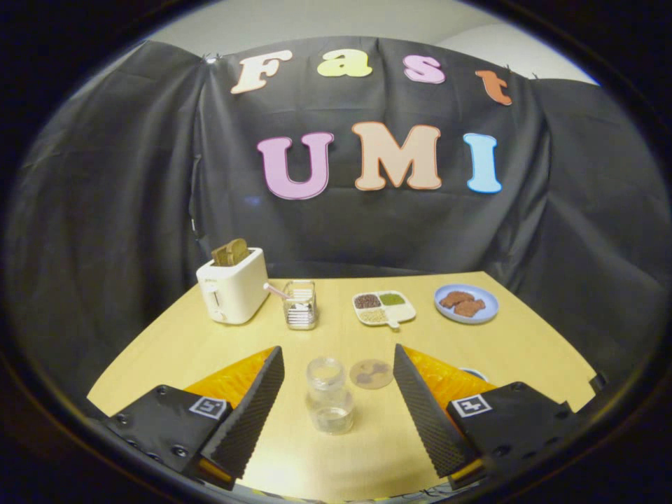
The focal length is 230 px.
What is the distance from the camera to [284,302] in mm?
462

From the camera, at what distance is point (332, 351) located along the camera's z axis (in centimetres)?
42.1

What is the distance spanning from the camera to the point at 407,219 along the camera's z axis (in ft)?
2.702

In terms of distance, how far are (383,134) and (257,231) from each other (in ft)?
2.092

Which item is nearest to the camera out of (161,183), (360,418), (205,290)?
(360,418)

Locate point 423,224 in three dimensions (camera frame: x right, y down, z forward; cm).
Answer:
(33.0, -12.3, 82.4)

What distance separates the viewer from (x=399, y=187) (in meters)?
0.793

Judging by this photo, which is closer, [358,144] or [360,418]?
[360,418]

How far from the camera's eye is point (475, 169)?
746mm

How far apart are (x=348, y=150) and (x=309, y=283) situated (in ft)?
1.854

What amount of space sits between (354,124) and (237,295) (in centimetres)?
75.4

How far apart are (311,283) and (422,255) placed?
509mm

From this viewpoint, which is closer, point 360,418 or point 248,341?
point 360,418

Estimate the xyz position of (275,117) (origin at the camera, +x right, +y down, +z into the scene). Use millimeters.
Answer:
(-242, -601, 728)

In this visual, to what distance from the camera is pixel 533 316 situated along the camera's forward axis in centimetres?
44.7

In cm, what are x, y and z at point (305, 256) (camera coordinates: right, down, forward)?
(-11.8, 2.0, 88.6)

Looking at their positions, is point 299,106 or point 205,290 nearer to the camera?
point 205,290

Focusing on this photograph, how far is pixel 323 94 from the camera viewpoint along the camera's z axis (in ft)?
2.267

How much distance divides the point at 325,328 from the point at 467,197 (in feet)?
2.513

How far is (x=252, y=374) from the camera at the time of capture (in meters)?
0.098

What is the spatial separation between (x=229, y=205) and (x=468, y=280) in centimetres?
95.5

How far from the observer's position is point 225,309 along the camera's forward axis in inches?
18.79

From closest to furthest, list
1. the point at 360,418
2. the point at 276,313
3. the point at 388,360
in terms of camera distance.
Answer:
the point at 360,418 < the point at 388,360 < the point at 276,313
